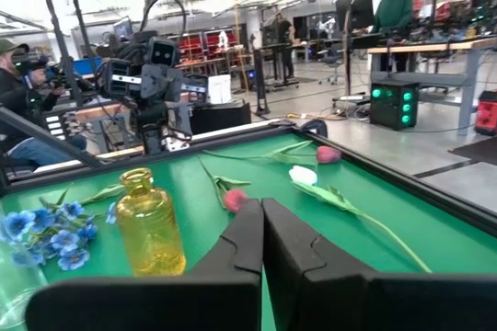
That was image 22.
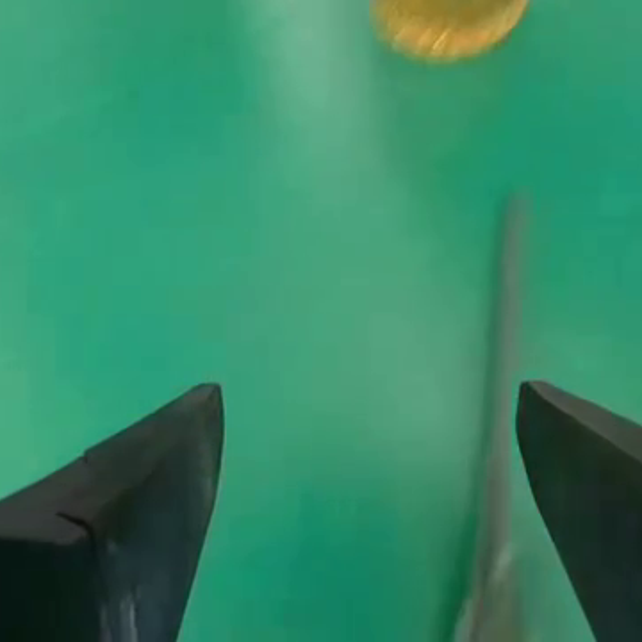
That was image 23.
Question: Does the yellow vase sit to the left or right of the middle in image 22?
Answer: left

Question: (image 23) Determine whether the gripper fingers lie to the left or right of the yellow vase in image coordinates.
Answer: left

